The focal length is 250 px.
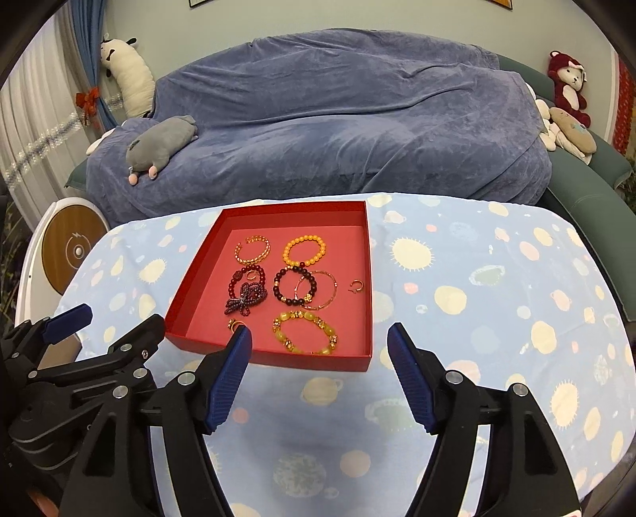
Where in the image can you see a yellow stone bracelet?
[305, 332]

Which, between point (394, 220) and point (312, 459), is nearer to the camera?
point (312, 459)

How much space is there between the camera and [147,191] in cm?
84.6

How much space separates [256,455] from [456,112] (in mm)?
1268

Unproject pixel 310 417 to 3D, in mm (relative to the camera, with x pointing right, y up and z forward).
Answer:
(-9, -149, 213)

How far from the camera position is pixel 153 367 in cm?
25.5

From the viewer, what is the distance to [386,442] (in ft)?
0.611

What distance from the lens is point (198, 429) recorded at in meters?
0.055

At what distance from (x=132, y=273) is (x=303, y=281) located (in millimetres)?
343

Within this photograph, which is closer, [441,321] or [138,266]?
[441,321]

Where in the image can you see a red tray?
(368, 278)

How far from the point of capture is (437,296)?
289mm

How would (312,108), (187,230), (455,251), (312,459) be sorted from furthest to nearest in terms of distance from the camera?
(312,108) > (187,230) > (455,251) > (312,459)

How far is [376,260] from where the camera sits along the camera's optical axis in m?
0.339

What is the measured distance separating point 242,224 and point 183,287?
0.164 metres

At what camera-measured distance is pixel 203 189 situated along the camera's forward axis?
84.1 cm

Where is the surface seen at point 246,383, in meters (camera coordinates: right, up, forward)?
(-0.081, -0.128, 0.242)

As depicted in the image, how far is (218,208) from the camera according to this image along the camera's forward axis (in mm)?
486

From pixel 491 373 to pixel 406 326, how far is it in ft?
0.400
